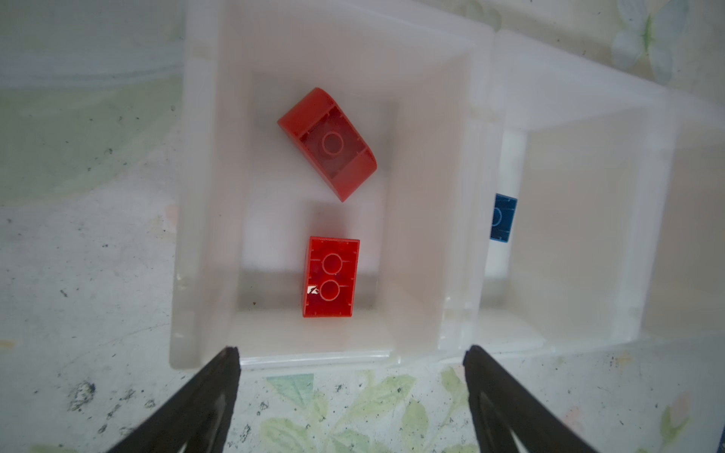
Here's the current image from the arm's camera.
[INFO] required end effector move to reach the red lego at (315, 123): left by 0.9 inches, then up by 2.7 inches, then forward by 3.7 inches
